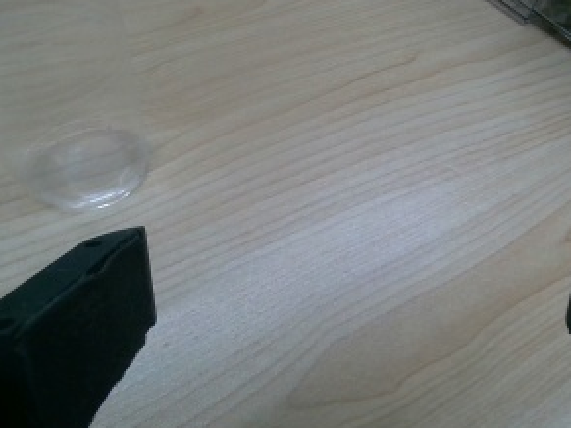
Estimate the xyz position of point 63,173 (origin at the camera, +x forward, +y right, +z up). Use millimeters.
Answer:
(157, -78, 14)

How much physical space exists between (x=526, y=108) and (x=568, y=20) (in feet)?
0.264

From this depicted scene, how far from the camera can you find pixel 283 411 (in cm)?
12.7

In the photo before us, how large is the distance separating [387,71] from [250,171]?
0.333 feet

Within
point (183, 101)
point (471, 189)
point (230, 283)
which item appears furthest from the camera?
point (183, 101)

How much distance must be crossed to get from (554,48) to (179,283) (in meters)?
0.253

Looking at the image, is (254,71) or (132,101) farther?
(254,71)

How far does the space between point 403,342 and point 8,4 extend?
0.150 m

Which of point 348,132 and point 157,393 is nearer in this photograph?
point 157,393

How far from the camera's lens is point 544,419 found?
0.409 ft

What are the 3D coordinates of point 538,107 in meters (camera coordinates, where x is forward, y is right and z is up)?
(0.213, 0.132, 0.056)

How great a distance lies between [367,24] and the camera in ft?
0.835

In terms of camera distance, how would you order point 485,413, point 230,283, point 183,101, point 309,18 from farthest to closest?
point 309,18
point 183,101
point 230,283
point 485,413

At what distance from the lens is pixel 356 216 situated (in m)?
0.170

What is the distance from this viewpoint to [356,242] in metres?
0.163

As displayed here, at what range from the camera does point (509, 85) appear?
0.223m

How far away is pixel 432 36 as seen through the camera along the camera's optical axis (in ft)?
0.817

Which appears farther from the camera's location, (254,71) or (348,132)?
(254,71)

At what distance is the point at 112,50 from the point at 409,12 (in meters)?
0.194

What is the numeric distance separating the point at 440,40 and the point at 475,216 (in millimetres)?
130

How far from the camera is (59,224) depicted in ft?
0.547

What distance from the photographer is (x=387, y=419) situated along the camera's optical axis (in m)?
0.126

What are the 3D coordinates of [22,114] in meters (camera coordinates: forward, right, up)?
(0.137, -0.080, 0.030)
